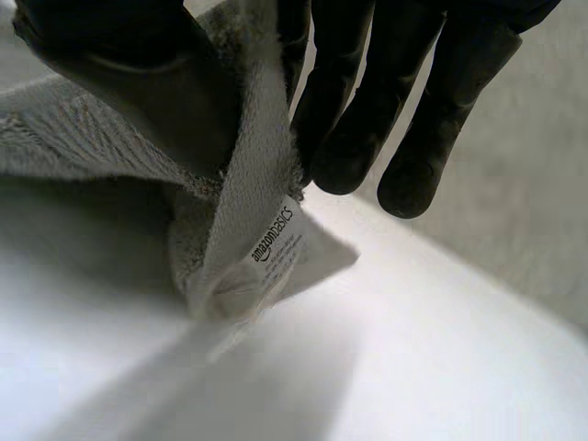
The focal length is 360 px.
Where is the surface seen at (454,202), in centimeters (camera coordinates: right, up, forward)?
(28.3, 2.6, 62.4)

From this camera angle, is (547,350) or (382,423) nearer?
(382,423)

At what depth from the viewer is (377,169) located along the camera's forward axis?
0.66m

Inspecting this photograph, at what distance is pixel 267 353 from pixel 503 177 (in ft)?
1.76

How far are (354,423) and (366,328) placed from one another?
3.61 inches

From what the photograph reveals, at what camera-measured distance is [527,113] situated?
559mm

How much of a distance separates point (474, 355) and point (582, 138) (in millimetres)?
422

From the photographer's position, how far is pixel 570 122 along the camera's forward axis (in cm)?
54.1

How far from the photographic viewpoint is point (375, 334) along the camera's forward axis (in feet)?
0.93

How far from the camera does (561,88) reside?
537 mm

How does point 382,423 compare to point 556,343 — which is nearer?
point 382,423

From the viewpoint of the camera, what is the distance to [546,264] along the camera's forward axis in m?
0.58

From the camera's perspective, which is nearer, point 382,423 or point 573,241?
point 382,423

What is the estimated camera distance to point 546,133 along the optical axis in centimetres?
55.5

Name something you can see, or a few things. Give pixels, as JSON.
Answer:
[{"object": "little white label", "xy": [273, 241]}]

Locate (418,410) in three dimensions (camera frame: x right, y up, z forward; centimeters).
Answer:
(8.2, -12.4, 23.1)

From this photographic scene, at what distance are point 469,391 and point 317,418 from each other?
0.478 ft

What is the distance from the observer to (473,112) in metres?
0.59
